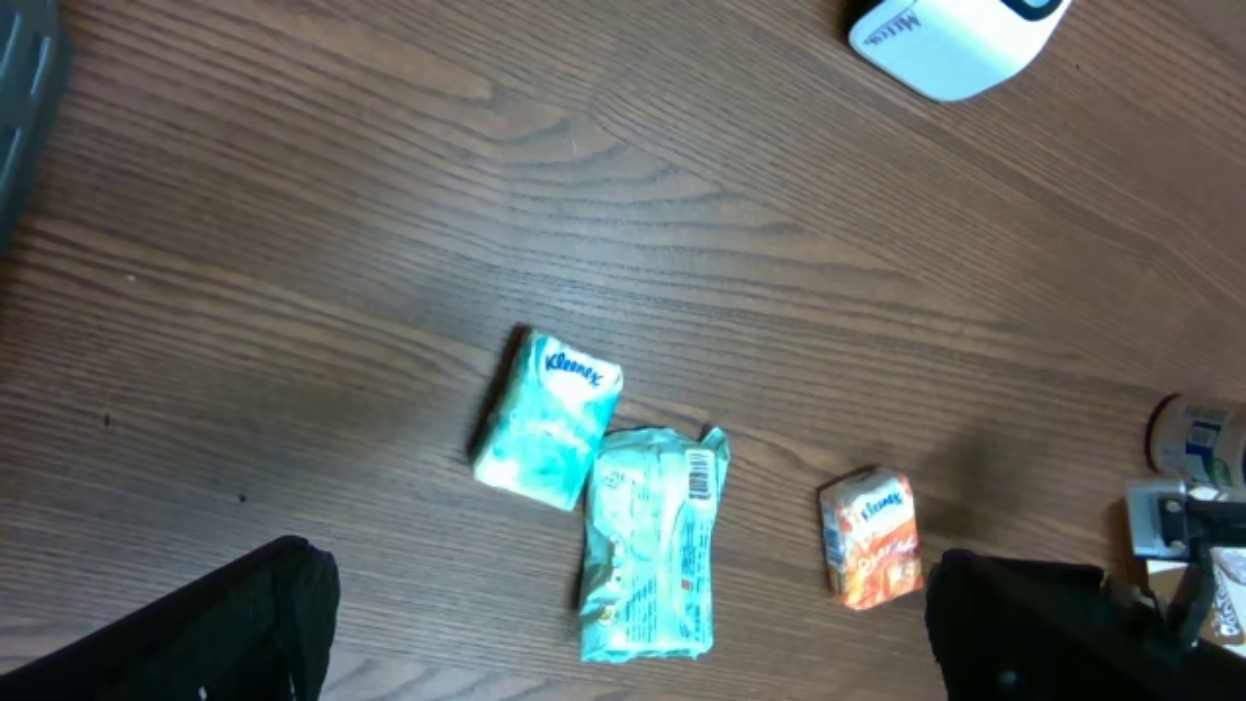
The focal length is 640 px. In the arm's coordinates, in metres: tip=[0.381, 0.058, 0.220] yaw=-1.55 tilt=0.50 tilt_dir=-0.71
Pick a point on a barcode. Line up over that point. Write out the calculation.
Barcode: at (697, 458)
Going straight down, the gripper lands at: (463, 378)
Offset right in the image: about 0.116 m
Offset up in the image: about -0.043 m
Image right, in the arm's axes = (cos(yaw), sin(yaw)) = (cos(-1.55), sin(-1.55)) = (0.021, -1.000)
Image up, in the arm's axes = (-sin(yaw), cos(yaw)) = (1.000, 0.021)
Move = offset right * image right + offset up * image up = 0.116 * (0.021, -1.000) + (-0.043) * (1.000, 0.021) = (-0.041, -0.117) m
New position = tip + move = (0.381, 0.058) + (-0.041, -0.117) = (0.340, -0.059) m
Length of the move = sqrt((-0.041)^2 + (-0.117)^2) = 0.124 m
Already lined up (within 0.02 m)? 0.124 >= 0.02, so no
